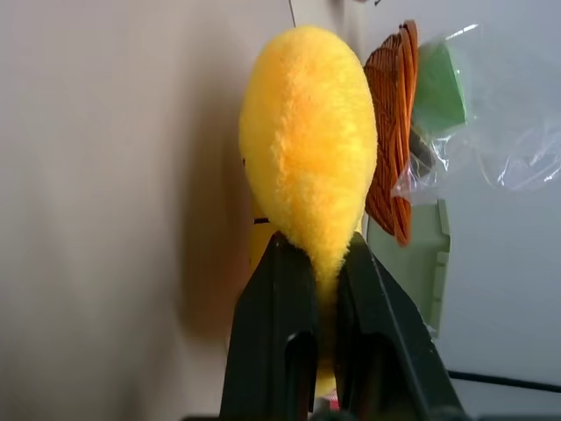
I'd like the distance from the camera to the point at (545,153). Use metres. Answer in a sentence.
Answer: Relative to the camera, the point at (545,153) sits at a depth of 0.373 m.
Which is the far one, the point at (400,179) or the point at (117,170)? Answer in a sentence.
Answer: Between the point at (400,179) and the point at (117,170), the more distant from the lens is the point at (400,179).
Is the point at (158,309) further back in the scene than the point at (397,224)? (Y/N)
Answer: N
